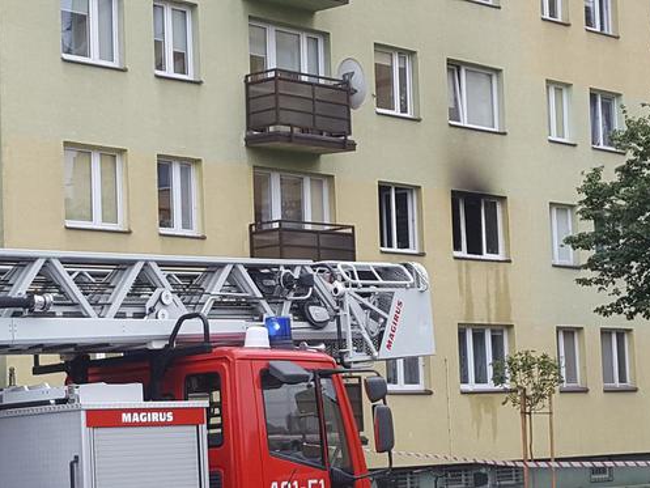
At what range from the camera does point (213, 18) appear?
2576cm

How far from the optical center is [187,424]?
1017cm

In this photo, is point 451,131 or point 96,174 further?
point 451,131

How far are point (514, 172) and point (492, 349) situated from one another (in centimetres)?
366

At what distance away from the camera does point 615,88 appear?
34332mm

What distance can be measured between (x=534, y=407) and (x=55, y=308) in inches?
684

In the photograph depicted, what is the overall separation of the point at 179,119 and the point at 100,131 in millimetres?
1630

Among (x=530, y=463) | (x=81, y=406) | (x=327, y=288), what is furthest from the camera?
(x=530, y=463)

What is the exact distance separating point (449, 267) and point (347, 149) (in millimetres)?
3834

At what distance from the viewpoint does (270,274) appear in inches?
481

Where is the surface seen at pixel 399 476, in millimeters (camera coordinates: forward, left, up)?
(26917, -1293, -4039)

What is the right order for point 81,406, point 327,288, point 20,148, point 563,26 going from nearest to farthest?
1. point 81,406
2. point 327,288
3. point 20,148
4. point 563,26

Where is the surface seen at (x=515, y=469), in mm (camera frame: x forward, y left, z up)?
(28929, -3552, -4187)

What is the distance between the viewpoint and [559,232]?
107 ft

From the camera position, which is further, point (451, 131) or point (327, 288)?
point (451, 131)

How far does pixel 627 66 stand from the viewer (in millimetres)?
34779

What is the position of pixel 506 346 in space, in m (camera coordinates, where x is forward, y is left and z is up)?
(30.77, -3.60, -2.02)

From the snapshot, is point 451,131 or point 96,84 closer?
point 96,84

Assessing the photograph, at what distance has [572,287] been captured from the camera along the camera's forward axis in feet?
106

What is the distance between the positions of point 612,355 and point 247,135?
37.1 ft

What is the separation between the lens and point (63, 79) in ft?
77.0

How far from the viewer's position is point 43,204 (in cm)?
2302

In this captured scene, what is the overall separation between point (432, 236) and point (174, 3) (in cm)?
707
